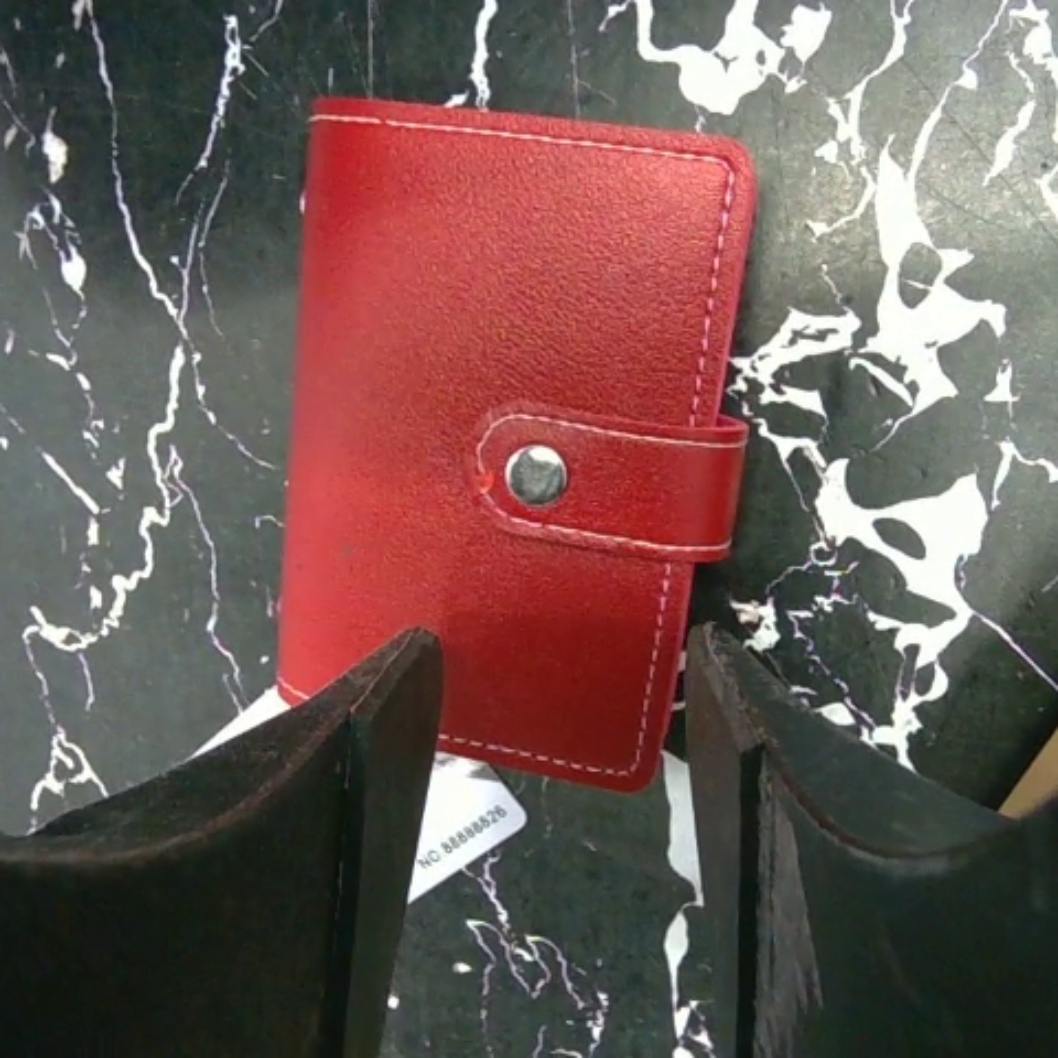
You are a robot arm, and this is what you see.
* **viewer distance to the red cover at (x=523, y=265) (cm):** 14.4
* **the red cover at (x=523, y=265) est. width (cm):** 7.6
